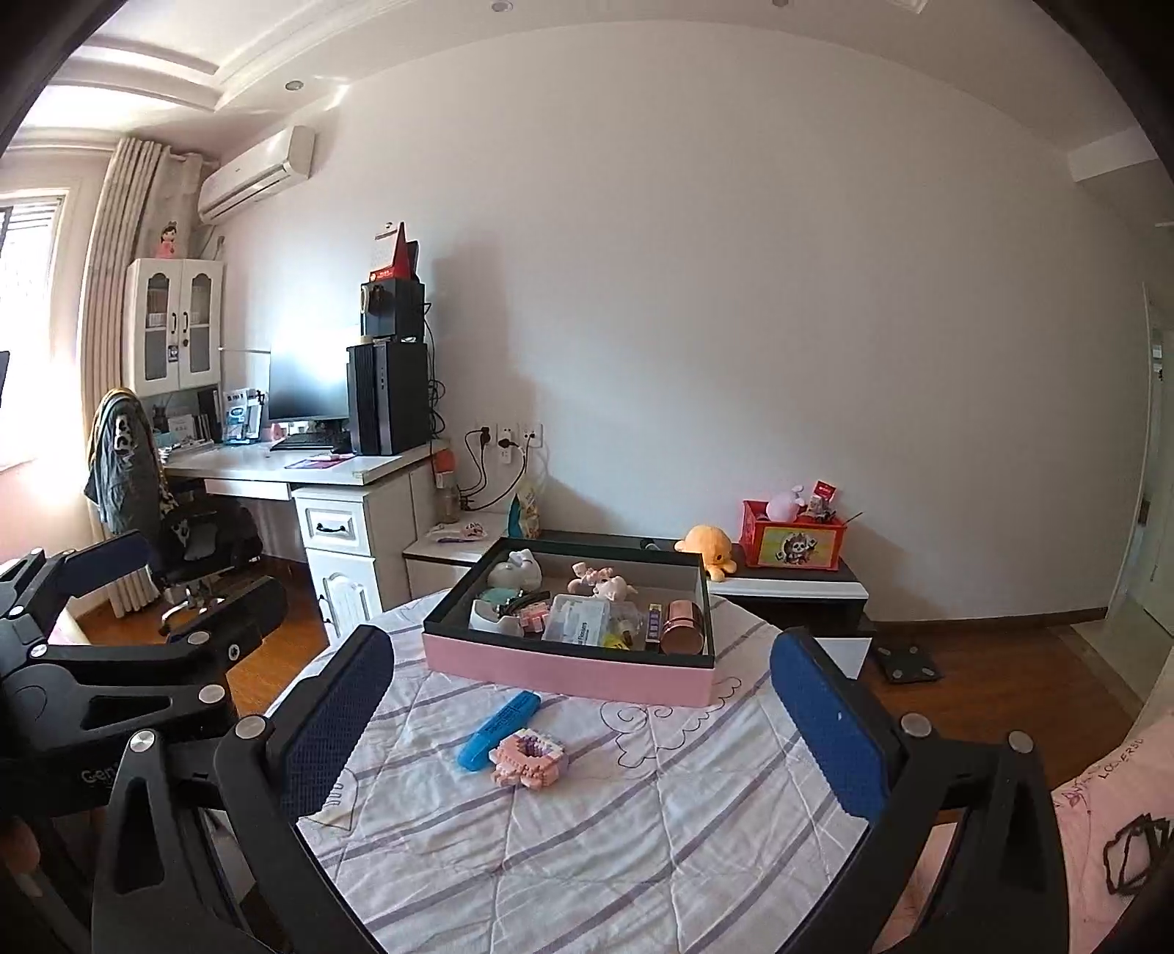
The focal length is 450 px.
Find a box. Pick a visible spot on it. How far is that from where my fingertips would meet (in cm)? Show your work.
Where the fingertips would meet: at (582, 627), depth ≈ 12.9 cm
Box: at (662, 577), depth ≈ 60.5 cm
Forward = object depth - fingertip depth = 60.5 - 12.9 = 47.6 cm
Right of the fingertips ≈ 11.3 cm
Down from the fingertips ≈ 6.6 cm
Distance = √(forward² + right² + down²) = √(47.6² + 11.3² + 6.6²) = 49.4 cm
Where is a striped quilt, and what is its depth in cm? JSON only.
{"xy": [687, 829], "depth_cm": 25.3}
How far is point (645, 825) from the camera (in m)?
0.259
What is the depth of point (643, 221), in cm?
135.3
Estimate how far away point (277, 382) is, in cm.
158.0
